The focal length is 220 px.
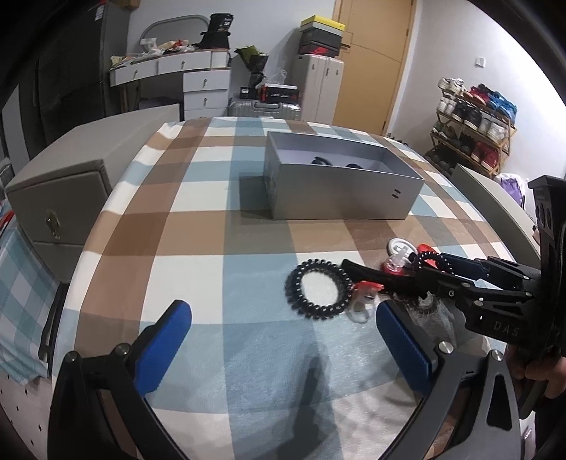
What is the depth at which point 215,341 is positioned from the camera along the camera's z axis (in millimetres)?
129

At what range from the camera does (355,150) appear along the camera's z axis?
278 mm

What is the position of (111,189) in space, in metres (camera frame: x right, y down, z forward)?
(-0.254, -0.077, 0.242)

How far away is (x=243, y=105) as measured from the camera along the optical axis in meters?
1.18

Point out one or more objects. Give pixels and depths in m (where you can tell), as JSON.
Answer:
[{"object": "shoe rack", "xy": [474, 120]}, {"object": "plaid tablecloth", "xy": [197, 248], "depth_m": 0.183}, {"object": "grey drawer cabinet", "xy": [56, 213]}]

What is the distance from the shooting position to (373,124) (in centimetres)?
208.1

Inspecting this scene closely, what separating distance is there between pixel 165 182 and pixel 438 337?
0.35 m

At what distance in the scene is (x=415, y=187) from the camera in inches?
8.74

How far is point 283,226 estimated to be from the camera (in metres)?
0.22

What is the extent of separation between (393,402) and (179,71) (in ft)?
5.91

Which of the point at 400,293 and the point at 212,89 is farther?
the point at 212,89

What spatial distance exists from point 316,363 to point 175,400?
95mm

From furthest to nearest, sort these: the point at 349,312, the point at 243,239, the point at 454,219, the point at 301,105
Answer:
the point at 301,105
the point at 454,219
the point at 243,239
the point at 349,312

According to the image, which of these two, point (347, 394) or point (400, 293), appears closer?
point (347, 394)

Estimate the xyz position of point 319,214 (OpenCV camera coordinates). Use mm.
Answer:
(38, -29, 228)

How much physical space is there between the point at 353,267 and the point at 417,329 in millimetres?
105

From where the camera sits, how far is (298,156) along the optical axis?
0.898 ft

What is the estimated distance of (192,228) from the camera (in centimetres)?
20.0
